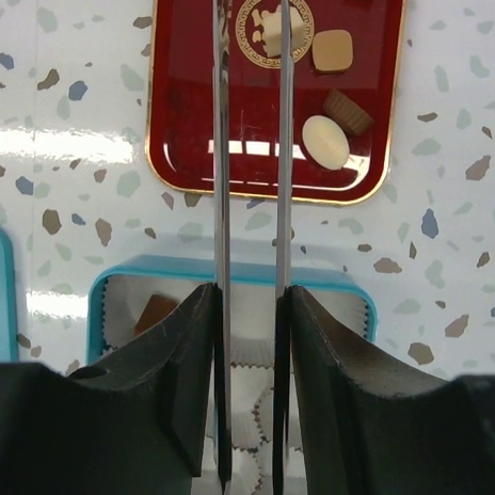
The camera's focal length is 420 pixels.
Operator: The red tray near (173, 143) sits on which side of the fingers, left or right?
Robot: Left, as far as I can tell.
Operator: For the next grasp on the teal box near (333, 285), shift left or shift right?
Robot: I'm going with right.
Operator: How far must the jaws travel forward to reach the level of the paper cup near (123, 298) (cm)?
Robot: 8.7 cm more.
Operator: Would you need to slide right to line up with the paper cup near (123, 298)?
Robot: no
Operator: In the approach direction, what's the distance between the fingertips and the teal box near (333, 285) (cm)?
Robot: 6.7 cm ahead.
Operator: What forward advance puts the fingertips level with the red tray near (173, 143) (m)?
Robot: 0.171 m along the approach axis.
